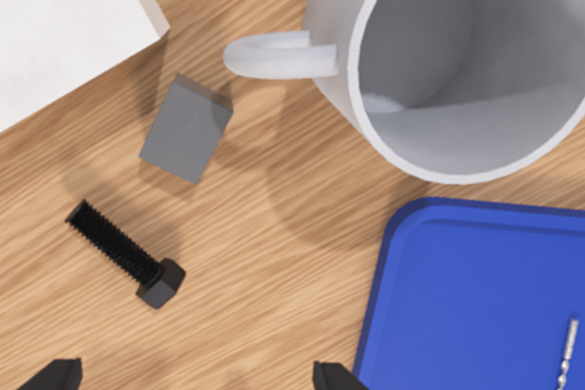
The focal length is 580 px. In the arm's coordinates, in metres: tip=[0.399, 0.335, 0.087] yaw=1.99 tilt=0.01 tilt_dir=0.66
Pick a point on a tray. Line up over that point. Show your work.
Tray: at (505, 331)
Spot straight below the gripper: (204, 198)
Error right in the picture: about 0.170 m
Error up in the picture: about -0.075 m
Picture right, in the arm's axes = (cos(yaw), sin(yaw)) = (cos(1.99), sin(1.99)) = (-0.407, 0.913)
Picture up, in the arm's axes = (-sin(yaw), cos(yaw)) = (-0.913, -0.407)
Move = error right * picture right + error up * picture up = 0.170 * (-0.407, 0.913) + (-0.075) * (-0.913, -0.407) = (-0.001, 0.186) m
Goal = tip + move = (0.399, 0.335) + (-0.001, 0.186) = (0.398, 0.521) m
Length of the move = sqrt((-0.001)^2 + 0.186^2) = 0.186 m
Already lined up (within 0.02 m)? 0.186 >= 0.02, so no
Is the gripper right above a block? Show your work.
Block: at (187, 128)
Spot straight below the gripper: (204, 198)
Error right in the picture: about -0.008 m
Error up in the picture: about 0.042 m
Picture right, in the arm's axes = (cos(yaw), sin(yaw)) = (cos(1.99), sin(1.99)) = (-0.407, 0.913)
Picture up, in the arm's axes = (-sin(yaw), cos(yaw)) = (-0.913, -0.407)
Move = error right * picture right + error up * picture up = -0.008 * (-0.407, 0.913) + 0.042 * (-0.913, -0.407) = (-0.035, -0.024) m
Goal = tip + move = (0.399, 0.335) + (-0.035, -0.024) = (0.364, 0.311) m
Length of the move = sqrt((-0.035)^2 + (-0.024)^2) = 0.042 m
Lined up (within 0.02 m)? 0.042 >= 0.02, so no
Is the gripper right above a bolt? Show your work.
Bolt: at (128, 255)
Spot straight below the gripper: (204, 198)
Error right in the picture: about -0.037 m
Error up in the picture: about -0.025 m
Picture right, in the arm's axes = (cos(yaw), sin(yaw)) = (cos(1.99), sin(1.99)) = (-0.407, 0.913)
Picture up, in the arm's axes = (-sin(yaw), cos(yaw)) = (-0.913, -0.407)
Move = error right * picture right + error up * picture up = -0.037 * (-0.407, 0.913) + (-0.025) * (-0.913, -0.407) = (0.038, -0.024) m
Goal = tip + move = (0.399, 0.335) + (0.038, -0.024) = (0.437, 0.311) m
Length of the move = sqrt(0.038^2 + (-0.024)^2) = 0.045 m
Lined up (within 0.02 m)? 0.045 >= 0.02, so no
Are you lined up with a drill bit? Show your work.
Drill bit: at (566, 356)
Spot straight below the gripper: (204, 198)
Error right in the picture: about 0.207 m
Error up in the picture: about -0.089 m
Picture right, in the arm's axes = (cos(yaw), sin(yaw)) = (cos(1.99), sin(1.99)) = (-0.407, 0.913)
Picture up, in the arm's axes = (-sin(yaw), cos(yaw)) = (-0.913, -0.407)
Move = error right * picture right + error up * picture up = 0.207 * (-0.407, 0.913) + (-0.089) * (-0.913, -0.407) = (-0.003, 0.225) m
Goal = tip + move = (0.399, 0.335) + (-0.003, 0.225) = (0.396, 0.560) m
Length of the move = sqrt((-0.003)^2 + 0.225^2) = 0.225 m
Lined up (within 0.02 m)? 0.225 >= 0.02, so no
